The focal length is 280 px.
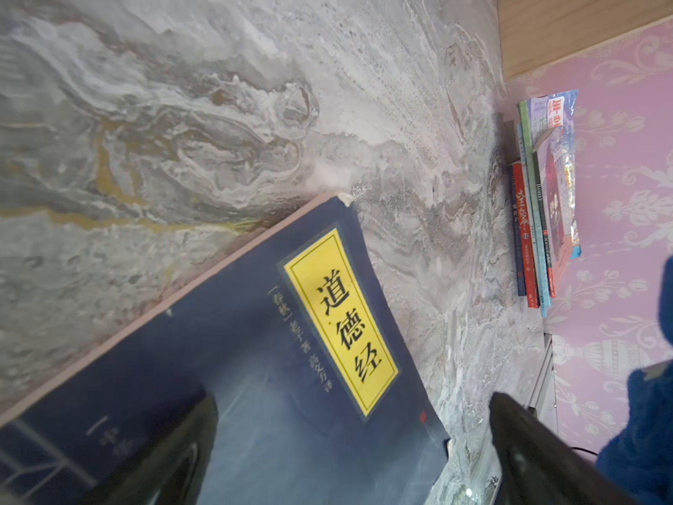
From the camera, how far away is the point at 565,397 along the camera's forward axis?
603 millimetres

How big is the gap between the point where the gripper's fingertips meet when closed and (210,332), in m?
0.06

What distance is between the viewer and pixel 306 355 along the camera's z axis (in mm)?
131

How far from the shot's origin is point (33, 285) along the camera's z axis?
0.264ft

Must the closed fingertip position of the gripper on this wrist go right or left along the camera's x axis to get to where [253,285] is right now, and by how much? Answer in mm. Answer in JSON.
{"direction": "left", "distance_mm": 39}

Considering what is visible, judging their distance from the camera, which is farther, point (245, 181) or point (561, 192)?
point (561, 192)

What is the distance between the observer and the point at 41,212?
8.2 centimetres

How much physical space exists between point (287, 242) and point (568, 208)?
1.640 ft

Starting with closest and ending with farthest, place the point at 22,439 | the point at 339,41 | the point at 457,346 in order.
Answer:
the point at 22,439, the point at 339,41, the point at 457,346

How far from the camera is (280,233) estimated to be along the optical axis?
5.02 inches

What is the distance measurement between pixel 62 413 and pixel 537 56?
0.51 m

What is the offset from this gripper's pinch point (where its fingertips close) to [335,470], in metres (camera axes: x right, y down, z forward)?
(-0.006, 0.052, 0.045)

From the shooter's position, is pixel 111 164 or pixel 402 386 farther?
pixel 402 386

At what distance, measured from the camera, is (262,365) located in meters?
0.12

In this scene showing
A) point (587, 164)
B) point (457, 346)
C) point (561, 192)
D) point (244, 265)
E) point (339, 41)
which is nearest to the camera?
point (244, 265)

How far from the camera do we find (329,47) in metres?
0.15

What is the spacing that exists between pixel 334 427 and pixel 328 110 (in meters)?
0.15

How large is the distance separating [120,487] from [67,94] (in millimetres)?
97

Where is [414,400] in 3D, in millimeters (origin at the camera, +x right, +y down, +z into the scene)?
(53, 93, 190)

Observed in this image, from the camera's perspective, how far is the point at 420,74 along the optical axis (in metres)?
0.22

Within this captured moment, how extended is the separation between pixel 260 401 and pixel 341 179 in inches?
4.32

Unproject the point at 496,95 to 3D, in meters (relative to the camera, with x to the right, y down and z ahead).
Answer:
(0.213, -0.194, 0.359)

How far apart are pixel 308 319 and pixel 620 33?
1.463 ft

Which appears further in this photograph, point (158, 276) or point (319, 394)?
point (319, 394)

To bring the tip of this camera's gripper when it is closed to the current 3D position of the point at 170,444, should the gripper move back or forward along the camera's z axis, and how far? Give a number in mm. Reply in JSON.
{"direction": "back", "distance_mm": 19}

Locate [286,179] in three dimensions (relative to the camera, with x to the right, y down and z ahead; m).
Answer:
(-0.023, -0.032, 0.135)

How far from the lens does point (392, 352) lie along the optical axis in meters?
0.17
